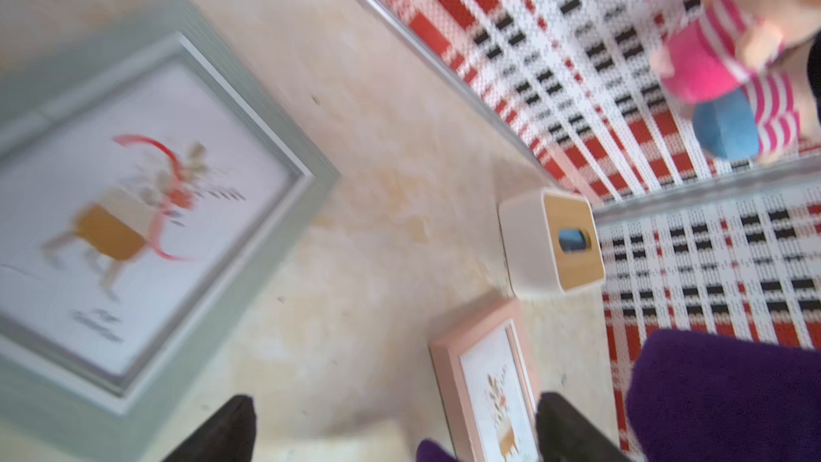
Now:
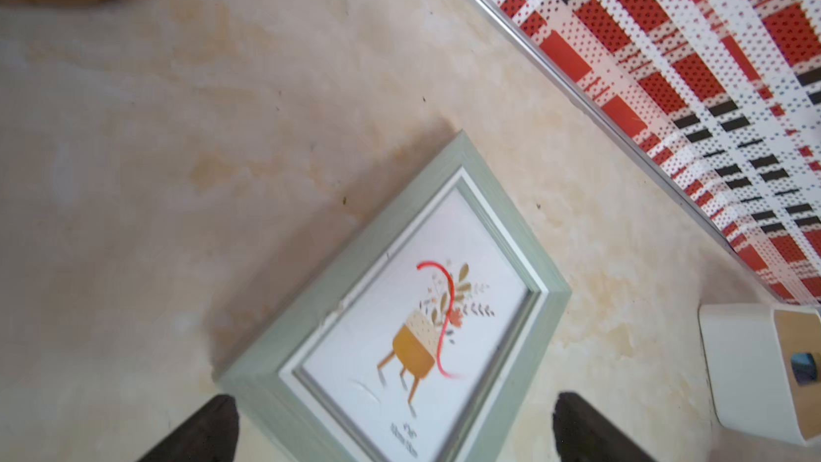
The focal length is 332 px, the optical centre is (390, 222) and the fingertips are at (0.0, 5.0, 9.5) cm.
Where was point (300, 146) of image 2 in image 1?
out of view
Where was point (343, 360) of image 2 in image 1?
out of view
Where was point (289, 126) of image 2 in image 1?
out of view
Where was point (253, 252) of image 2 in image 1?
out of view
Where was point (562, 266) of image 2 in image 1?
[342, 158]
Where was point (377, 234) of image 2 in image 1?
[15, 87]
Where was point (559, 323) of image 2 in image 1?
[328, 208]
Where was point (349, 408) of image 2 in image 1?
out of view
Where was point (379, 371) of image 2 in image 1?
[48, 252]
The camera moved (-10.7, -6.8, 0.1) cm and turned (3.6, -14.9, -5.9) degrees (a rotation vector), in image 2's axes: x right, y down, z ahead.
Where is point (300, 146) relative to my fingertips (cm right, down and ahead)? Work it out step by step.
Same point in image 1: out of view, so can't triangulate
Depth ≈ 19.0 cm
Right of the camera ≈ -5.1 cm
Down from the camera ≈ -4.1 cm
Offset = (right, down, depth) - fingertips = (-5.1, -4.1, 19.0) - (0.0, 5.0, 9.5) = (-5.1, -9.1, 9.5) cm
Between the fingers? no
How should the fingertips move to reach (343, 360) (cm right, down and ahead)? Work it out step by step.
Same point in image 1: out of view, so can't triangulate
Depth ≈ 17.5 cm
Right of the camera ≈ -2.5 cm
Down from the camera ≈ 6.8 cm
Offset = (right, down, depth) - fingertips = (-2.5, 6.8, 17.5) - (0.0, 5.0, 9.5) = (-2.5, 1.8, 8.0) cm
Between the fingers? no
